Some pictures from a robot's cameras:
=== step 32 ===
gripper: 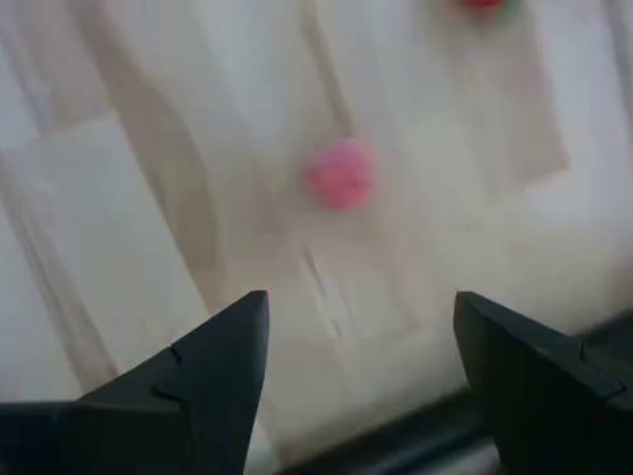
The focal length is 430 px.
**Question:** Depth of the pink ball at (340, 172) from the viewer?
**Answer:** 18.0cm

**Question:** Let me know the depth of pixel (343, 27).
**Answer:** 17.0cm

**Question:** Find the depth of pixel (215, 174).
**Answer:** 17.4cm

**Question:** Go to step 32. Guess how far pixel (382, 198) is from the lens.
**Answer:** 18.5cm

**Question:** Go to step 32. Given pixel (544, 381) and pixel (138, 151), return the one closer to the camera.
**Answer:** pixel (544, 381)

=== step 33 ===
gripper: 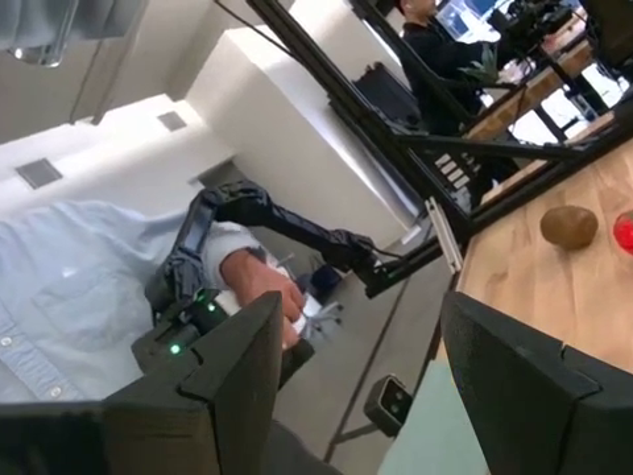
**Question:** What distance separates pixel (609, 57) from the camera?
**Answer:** 58.9cm

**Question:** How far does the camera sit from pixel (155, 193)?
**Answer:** 408.4cm

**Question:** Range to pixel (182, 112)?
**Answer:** 472.7cm

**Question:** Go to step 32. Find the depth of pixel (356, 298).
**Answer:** 19.1cm

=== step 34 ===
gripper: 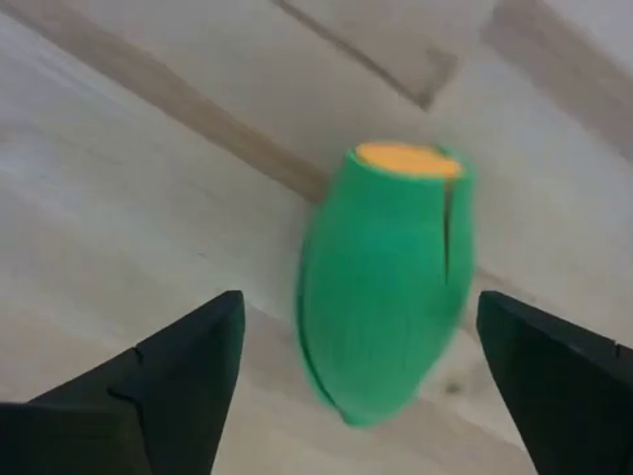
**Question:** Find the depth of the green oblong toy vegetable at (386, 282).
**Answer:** 10.9cm

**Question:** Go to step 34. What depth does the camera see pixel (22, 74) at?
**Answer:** 13.1cm

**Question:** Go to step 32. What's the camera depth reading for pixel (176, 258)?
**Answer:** 17.8cm

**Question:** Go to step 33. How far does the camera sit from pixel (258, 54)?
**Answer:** 445.5cm

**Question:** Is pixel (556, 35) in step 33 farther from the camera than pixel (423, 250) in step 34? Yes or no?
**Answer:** yes

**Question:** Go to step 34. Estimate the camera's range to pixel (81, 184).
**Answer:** 14.2cm

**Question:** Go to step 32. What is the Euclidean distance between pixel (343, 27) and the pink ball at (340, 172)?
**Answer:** 5.7cm

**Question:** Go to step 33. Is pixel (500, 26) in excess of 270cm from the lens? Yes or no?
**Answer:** no

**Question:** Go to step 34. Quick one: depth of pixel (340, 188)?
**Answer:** 11.4cm

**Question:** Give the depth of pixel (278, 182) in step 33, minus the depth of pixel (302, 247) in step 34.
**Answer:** 462.7cm

